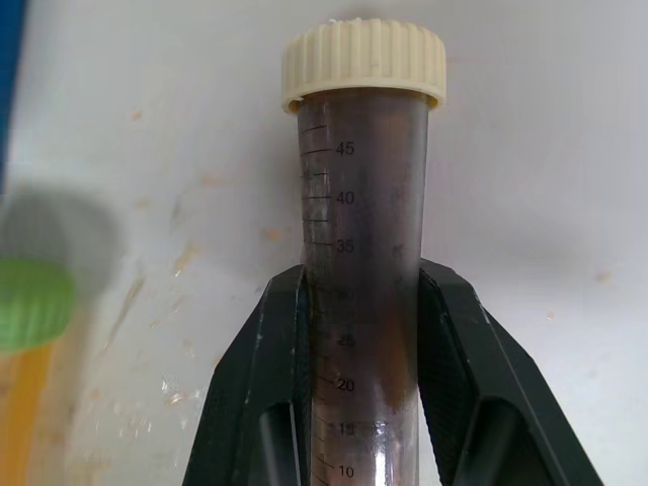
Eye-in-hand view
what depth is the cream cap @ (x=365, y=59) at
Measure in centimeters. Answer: 7.1 centimeters
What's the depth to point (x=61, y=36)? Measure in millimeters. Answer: 110 millimeters
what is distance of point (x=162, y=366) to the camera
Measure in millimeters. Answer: 121 millimeters
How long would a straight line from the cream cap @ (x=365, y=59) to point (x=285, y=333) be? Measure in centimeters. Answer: 5.0 centimeters
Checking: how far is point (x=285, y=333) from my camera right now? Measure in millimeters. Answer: 69 millimeters
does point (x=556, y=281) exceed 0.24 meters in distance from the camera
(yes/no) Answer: no
